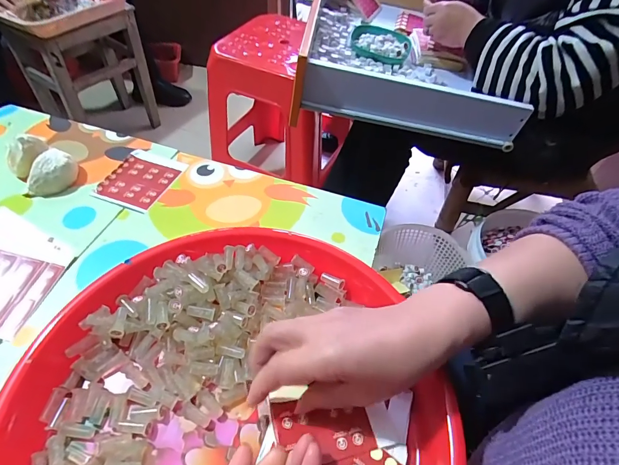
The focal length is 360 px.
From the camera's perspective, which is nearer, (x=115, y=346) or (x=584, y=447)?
(x=584, y=447)

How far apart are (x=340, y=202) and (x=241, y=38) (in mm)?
690

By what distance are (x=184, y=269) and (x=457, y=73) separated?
0.741 meters

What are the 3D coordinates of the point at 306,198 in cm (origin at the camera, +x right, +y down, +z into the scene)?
(-0.4, -4.3, 45.9)

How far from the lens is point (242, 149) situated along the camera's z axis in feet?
4.751

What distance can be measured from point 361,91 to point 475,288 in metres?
0.455

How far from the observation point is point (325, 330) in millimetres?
259

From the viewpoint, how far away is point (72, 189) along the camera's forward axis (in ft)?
1.497

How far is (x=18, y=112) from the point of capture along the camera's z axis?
0.560 metres

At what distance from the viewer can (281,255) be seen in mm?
375

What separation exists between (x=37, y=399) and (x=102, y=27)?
4.387 feet

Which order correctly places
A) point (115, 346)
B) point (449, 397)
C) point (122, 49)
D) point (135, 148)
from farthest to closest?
point (122, 49) → point (135, 148) → point (115, 346) → point (449, 397)

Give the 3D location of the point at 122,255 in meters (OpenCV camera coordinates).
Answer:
(-0.204, 0.025, 0.396)

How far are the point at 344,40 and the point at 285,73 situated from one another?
15.5 cm

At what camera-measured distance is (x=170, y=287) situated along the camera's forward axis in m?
0.337

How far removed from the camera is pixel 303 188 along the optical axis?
1.543 ft

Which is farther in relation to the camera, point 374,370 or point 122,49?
point 122,49

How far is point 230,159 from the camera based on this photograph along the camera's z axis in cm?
107.0

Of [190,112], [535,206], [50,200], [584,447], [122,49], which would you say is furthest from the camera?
[190,112]

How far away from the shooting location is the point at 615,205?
0.942 feet

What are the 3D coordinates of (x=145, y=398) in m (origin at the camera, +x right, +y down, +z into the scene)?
(-0.134, 0.135, 0.295)

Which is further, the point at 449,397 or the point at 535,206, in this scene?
the point at 535,206

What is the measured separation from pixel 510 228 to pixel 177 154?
774 millimetres
